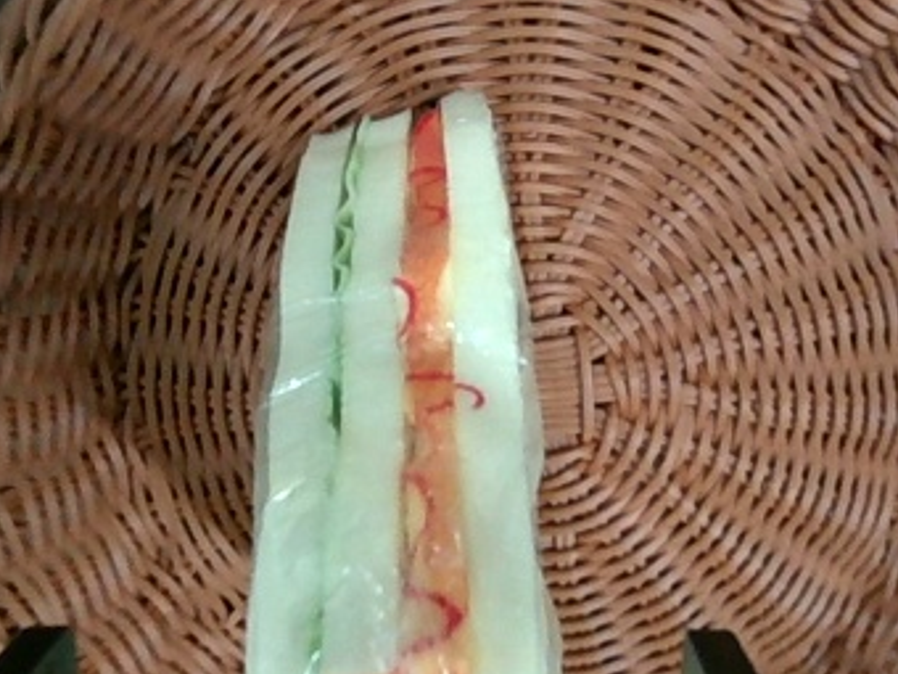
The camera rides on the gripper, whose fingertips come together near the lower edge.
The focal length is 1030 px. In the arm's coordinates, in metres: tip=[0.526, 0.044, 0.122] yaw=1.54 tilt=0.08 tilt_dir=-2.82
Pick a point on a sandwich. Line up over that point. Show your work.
Sandwich: pixel (400, 474)
Spot straight below the gripper: (388, 641)
Error right in the picture ≈ 0.000 m
Error up in the picture ≈ 0.022 m
Picture right, in the arm's axes = (cos(yaw), sin(yaw)) = (cos(1.54), sin(1.54)) = (0.031, 1.000)
Picture up, in the arm's axes = (-sin(yaw), cos(yaw)) = (-1.000, 0.031)
Move = error right × picture right + error up × picture up = 0.000 × (0.031, 1.000) + 0.022 × (-1.000, 0.031) = (-0.022, 0.001) m
Target = tip + move = (0.526, 0.044) + (-0.022, 0.001) = (0.504, 0.045) m
Length of the move = √((-0.022)² + 0.001²) = 0.022 m
Lined up before the move (within 0.02 m)? 0.022 ≥ 0.02, so no
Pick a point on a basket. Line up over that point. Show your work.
Basket: pixel (880, 196)
Spot straight below the gripper: (388, 641)
Error right in the picture ≈ 0.118 m
Error up in the picture ≈ 0.072 m
Picture right, in the arm's axes = (cos(yaw), sin(yaw)) = (cos(1.54), sin(1.54)) = (0.031, 1.000)
Picture up, in the arm's axes = (-sin(yaw), cos(yaw)) = (-1.000, 0.031)
Move = error right × picture right + error up × picture up = 0.118 × (0.031, 1.000) + 0.072 × (-1.000, 0.031) = (-0.068, 0.120) m
Target = tip + move = (0.526, 0.044) + (-0.068, 0.120) = (0.458, 0.164) m
Length of the move = √((-0.068)² + 0.120²) = 0.138 m
Lined up before the move (within 0.02 m)? 0.138 ≥ 0.02, so no
